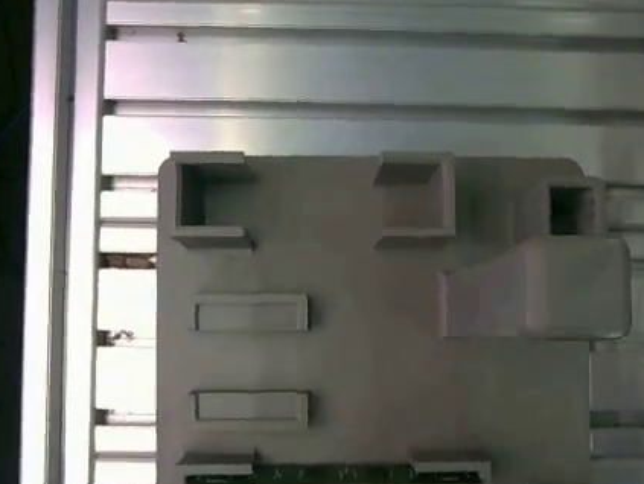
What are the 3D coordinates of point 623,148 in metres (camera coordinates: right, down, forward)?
(0.159, -0.049, 0.323)

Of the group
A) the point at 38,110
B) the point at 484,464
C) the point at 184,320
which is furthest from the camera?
the point at 38,110

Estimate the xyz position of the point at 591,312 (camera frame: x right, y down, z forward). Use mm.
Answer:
(74, 20, 164)

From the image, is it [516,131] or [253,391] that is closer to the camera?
[253,391]

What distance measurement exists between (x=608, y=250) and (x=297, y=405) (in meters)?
0.165

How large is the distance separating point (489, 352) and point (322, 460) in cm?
10.0

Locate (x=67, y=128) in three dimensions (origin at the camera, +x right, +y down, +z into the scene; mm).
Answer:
(-133, -59, 319)

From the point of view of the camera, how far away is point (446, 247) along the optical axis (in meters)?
0.306

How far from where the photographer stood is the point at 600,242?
167 millimetres

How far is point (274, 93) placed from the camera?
321 millimetres

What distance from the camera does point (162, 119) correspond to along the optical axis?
31.7 centimetres

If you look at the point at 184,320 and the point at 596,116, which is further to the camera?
the point at 596,116

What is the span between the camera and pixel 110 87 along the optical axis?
320mm

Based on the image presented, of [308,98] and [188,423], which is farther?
[308,98]

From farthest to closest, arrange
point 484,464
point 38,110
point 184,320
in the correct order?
point 38,110 > point 184,320 > point 484,464

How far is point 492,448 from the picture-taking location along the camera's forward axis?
29.4 cm

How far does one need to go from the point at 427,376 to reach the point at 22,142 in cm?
108.4

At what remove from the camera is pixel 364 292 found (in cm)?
30.1

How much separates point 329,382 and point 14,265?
100.5cm

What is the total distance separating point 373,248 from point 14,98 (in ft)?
3.576

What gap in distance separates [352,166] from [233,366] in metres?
0.116

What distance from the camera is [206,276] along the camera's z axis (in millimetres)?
300

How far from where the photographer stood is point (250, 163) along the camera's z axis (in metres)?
0.310
